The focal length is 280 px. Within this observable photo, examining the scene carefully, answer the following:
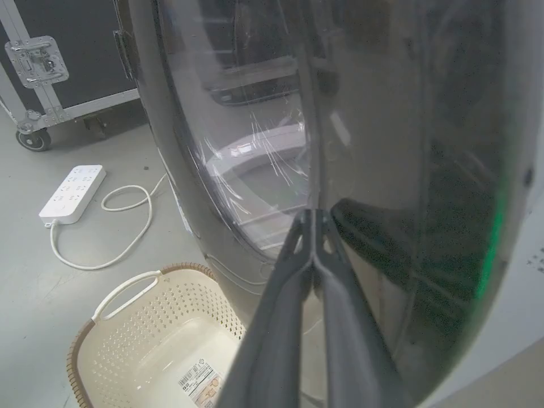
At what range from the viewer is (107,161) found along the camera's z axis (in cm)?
103.9

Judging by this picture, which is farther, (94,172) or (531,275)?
(94,172)

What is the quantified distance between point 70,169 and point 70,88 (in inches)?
10.37

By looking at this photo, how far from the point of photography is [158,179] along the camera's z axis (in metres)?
0.961

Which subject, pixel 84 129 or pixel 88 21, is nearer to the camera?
pixel 88 21

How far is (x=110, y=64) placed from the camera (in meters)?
0.985

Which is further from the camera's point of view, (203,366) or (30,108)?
(30,108)

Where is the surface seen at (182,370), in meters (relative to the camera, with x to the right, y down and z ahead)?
(-0.163, 0.307, 0.527)

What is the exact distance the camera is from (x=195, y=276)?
526 millimetres

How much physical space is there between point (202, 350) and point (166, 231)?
0.348 metres

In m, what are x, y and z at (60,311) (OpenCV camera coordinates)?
(-0.448, 0.230, 0.629)

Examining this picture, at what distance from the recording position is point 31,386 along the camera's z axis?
1.716 feet

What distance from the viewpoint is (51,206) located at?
82.8cm

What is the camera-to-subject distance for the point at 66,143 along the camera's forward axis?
3.712 feet

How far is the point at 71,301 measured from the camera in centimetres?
64.7

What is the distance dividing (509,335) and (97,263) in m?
0.802

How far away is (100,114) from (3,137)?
40.9cm
